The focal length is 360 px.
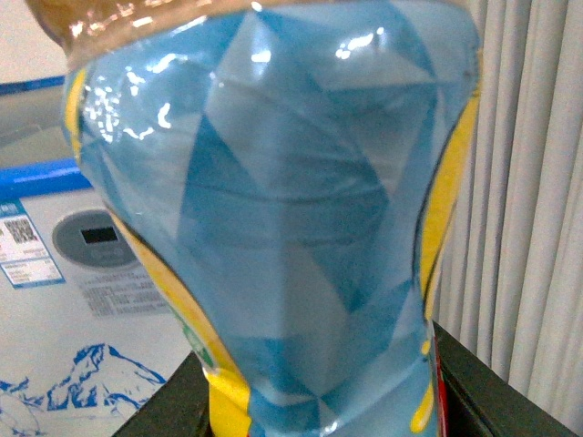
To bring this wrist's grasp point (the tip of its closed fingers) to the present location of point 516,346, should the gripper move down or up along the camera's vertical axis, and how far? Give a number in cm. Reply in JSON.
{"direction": "down", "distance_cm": 14.1}

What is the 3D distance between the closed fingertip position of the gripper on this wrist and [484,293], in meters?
0.487

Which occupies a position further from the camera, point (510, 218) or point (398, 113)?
point (510, 218)

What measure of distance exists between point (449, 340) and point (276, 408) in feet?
0.138

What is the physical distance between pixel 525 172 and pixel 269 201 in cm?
44.8

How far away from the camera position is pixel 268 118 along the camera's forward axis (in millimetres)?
53

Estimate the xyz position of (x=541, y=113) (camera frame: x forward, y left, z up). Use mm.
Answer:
(377, -262, 115)

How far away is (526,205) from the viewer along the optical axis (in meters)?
0.416

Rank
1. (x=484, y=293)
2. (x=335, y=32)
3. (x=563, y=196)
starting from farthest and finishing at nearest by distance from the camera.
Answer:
1. (x=484, y=293)
2. (x=563, y=196)
3. (x=335, y=32)

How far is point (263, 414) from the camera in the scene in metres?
0.064

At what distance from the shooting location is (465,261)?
1.740 feet

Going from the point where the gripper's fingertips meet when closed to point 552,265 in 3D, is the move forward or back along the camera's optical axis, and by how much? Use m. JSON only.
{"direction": "forward", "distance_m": 0.299}

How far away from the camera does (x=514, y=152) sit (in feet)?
1.375

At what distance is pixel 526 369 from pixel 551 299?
12.2 cm

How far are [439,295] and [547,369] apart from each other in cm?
19.9

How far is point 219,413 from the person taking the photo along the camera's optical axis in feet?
0.222

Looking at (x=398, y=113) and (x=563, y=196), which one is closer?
(x=398, y=113)

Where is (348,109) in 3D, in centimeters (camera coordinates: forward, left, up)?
(5.6, -0.9, 1.7)

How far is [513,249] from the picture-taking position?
445 mm

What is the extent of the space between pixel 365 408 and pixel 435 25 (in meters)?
0.067

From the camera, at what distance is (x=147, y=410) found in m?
0.062

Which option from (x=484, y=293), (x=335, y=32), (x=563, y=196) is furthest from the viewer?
(x=484, y=293)

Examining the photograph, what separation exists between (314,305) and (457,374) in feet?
0.110

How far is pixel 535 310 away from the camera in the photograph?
434mm

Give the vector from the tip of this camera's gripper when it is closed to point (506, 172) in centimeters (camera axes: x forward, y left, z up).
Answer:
(34.1, -25.5, 8.4)

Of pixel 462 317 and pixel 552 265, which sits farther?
pixel 462 317

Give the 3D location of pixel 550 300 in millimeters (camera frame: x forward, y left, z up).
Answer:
(409, -295, -89)
